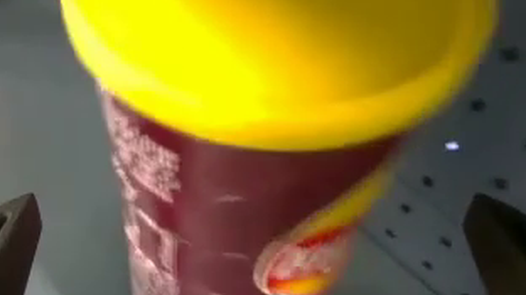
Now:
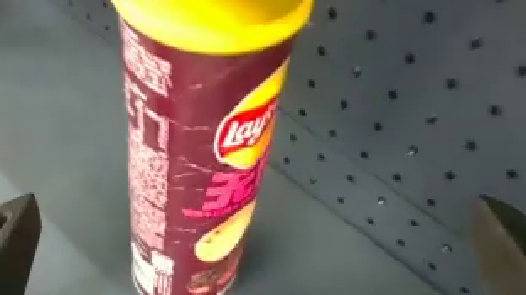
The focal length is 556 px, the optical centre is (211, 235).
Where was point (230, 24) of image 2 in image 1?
[305, 100]
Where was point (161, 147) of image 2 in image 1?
[164, 266]
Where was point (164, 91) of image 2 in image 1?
[166, 195]
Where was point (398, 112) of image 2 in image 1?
out of view
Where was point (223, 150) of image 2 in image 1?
[271, 282]
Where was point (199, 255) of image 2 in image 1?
out of view
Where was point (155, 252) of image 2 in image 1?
out of view
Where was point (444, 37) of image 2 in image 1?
out of view
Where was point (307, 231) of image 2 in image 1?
out of view
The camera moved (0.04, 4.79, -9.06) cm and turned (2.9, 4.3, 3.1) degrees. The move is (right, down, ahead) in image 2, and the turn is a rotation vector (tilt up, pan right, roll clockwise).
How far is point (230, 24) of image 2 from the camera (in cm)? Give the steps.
In image 1: (305, 100)
Lens distortion: small
Corrected for the turn = (305, 100) rotated by (-2.9, -4.3, -3.1) degrees = (255, 127)
Parallax in y = 127 - 24 = 103 px
Pixels from centre = 127 - 235 = -108 px
Depth = (focal length * move down - pixels from centre * move ahead) / parallax = (556 * 4.79 - (-108) * (-9.06)) / 103 = (2663.24 - 978.48) / 103 = 1684.76 / 103 = 16.4 cm
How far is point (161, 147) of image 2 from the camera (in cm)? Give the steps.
In image 1: (164, 266)
Lens distortion: small
Corrected for the turn = (164, 266) rotated by (-2.9, -4.3, -3.1) degrees = (124, 298)
Parallax in y = 298 - 147 = 151 px
Pixels from centre = 298 - 235 = 63 px
Depth = (focal length * move down - pixels from centre * move ahead) / parallax = (556 * 4.79 - 63 * (-9.06)) / 151 = (2663.24 - (-570.78)) / 151 = 3234.02 / 151 = 21.4 cm
